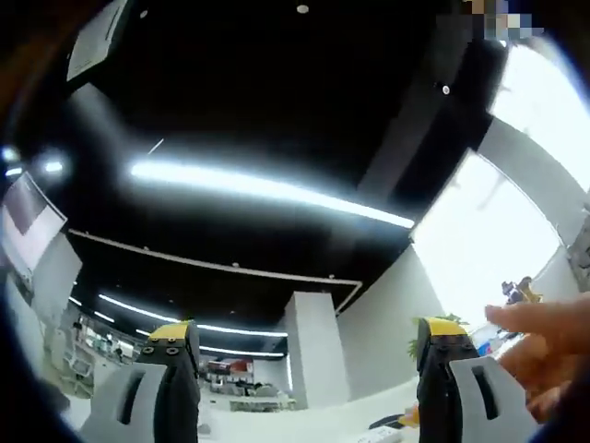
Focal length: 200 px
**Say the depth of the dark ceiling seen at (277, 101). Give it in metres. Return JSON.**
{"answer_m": 1.376}

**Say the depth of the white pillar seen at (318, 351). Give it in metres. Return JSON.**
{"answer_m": 2.572}

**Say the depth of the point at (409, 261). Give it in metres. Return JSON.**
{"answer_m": 2.331}

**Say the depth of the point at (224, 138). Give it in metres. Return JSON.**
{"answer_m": 1.535}

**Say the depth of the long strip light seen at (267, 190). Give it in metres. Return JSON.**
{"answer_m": 1.507}

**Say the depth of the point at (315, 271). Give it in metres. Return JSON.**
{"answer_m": 2.934}

